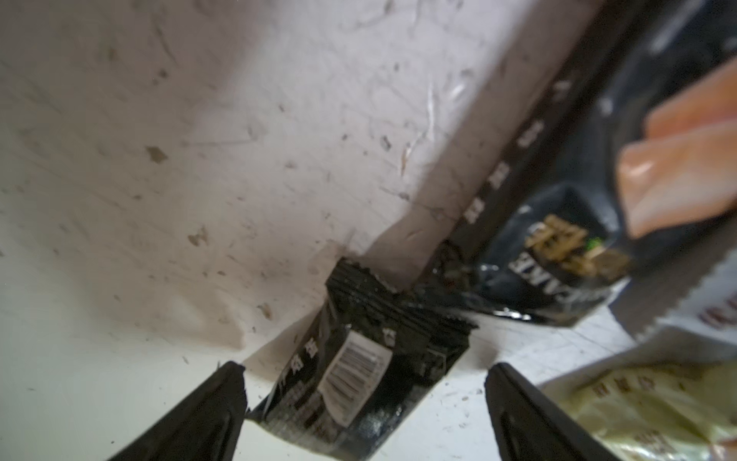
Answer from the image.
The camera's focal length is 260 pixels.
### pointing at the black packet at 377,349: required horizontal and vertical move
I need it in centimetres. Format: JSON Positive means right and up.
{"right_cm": 0.3, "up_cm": 2.7}

